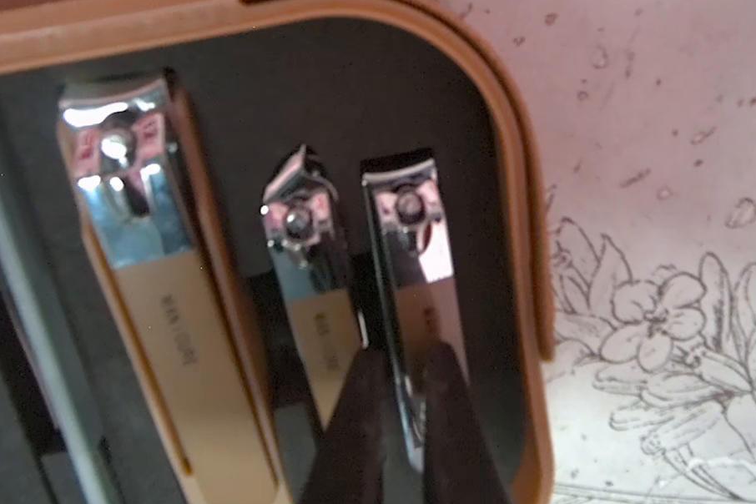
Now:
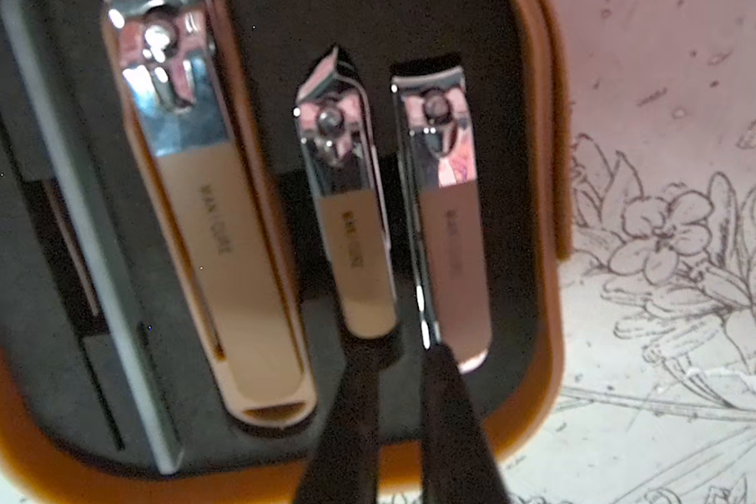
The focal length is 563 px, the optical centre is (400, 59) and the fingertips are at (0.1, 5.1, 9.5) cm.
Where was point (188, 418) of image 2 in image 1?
out of view
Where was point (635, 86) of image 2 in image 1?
[617, 167]
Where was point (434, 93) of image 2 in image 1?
[406, 189]
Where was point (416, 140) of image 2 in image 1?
[389, 238]
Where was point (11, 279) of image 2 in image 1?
out of view
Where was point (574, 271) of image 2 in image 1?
[563, 361]
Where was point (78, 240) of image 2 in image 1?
[35, 354]
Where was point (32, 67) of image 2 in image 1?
out of view
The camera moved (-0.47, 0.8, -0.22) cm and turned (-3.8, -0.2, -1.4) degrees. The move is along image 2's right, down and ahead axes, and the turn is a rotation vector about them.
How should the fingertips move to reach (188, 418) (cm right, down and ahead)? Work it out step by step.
Same point in image 1: out of view, so can't triangulate
Depth by eye ~ 10.8 cm
Right of the camera ~ -4.1 cm
Down from the camera ~ 6.4 cm
From the fingertips = (right, down, depth) - fingertips = (-4.1, 6.4, 10.8) - (0.1, 5.1, 9.5) = (-4.2, 1.3, 1.3) cm
Would closing now pinch that exact spot? no
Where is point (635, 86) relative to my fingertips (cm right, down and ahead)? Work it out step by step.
Same point in image 1: (617, 167)
Lens distortion: small, but non-square pixels can throw off triangulation
Depth by eye ~ 10.9 cm
Right of the camera = (x - centre x) * depth / focal length = (635 - 400) * 10.9 / 563 = 4.5 cm
Down from the camera = (y - centre y) * depth / focal length = (86 - 59) * 10.9 / 563 = 0.5 cm
From the fingertips = (right, down, depth) - fingertips = (4.5, 0.5, 10.9) - (0.1, 5.1, 9.5) = (4.4, -4.6, 1.4) cm
Would closing now pinch that exact spot? no
